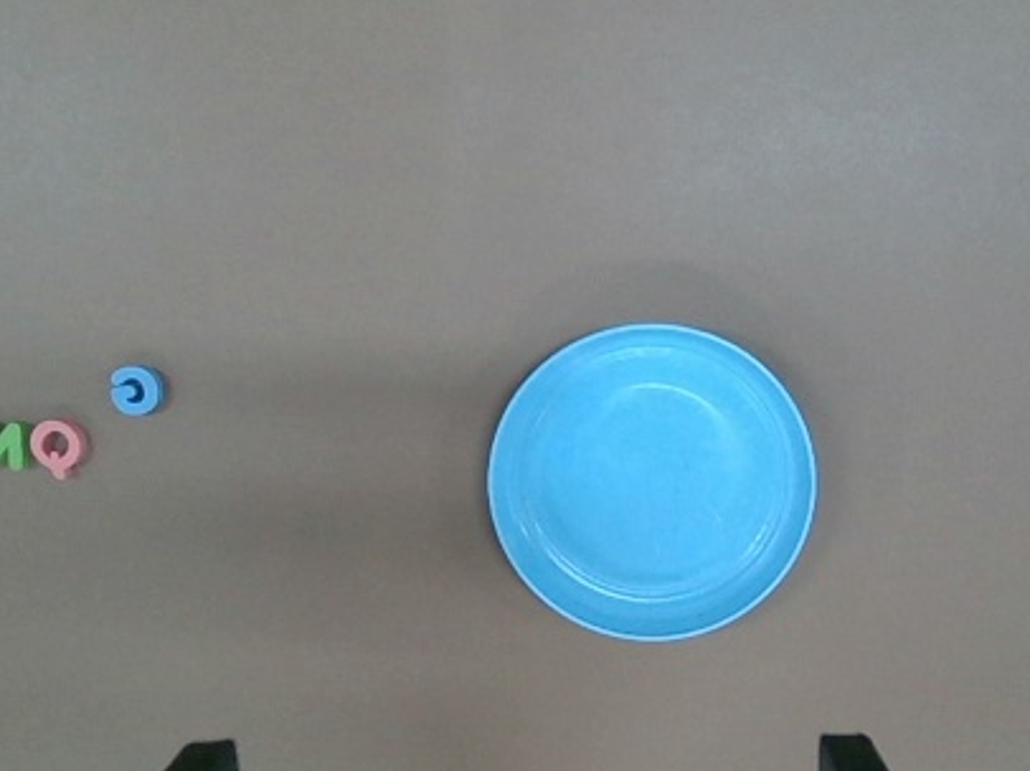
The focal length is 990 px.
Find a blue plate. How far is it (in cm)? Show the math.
Location: (650, 483)
Endpoints: (488, 483), (815, 483)
Size in the image = 815 - 488 = 327 px
Real size: about 19.8 cm
Distance = focal length * real size / size in the image = 990 * 19.8 / 327 = 59.9 cm
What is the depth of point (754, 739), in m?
0.643
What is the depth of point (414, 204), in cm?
59.8
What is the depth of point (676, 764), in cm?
64.8
